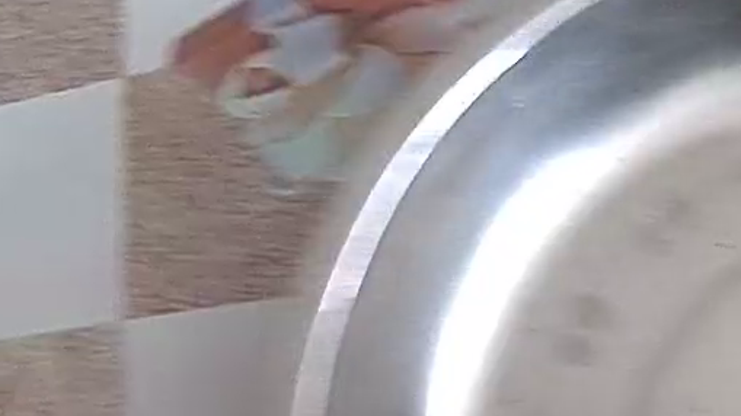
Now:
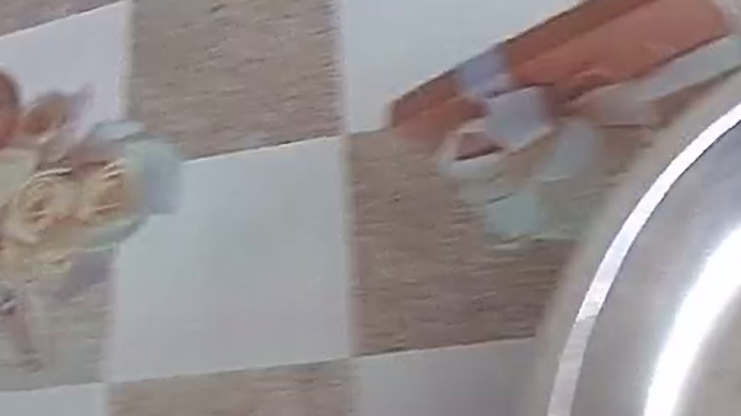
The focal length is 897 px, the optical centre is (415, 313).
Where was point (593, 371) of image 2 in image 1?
[362, 331]
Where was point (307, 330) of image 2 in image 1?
[77, 292]
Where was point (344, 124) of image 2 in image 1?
[124, 66]
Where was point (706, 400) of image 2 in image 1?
[516, 361]
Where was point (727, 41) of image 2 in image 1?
out of view
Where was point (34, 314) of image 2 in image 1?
out of view
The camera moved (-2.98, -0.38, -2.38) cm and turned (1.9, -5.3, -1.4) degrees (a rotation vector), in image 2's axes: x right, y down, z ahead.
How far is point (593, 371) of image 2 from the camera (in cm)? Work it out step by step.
In image 1: (362, 331)
Lens distortion: small
Without the rotation = (362, 331) rotated by (-1.9, 5.3, 1.4) degrees = (444, 360)
Disparity in x = 444 - 593 = -149 px
Pixels from centre = 444 - 415 = 29 px
Depth = (focal length · move right - pixels from centre · move ahead) / disparity = (897 · (-2.98) - 29 · (-2.38)) / (-149) = (-2673.06 - (-69.02)) / (-149) = -2604.04 / (-149) = 17.5 cm
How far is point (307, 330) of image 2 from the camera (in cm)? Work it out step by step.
In image 1: (77, 292)
Lens distortion: too large to triangulate
Depth by eye ≈ 21.4 cm
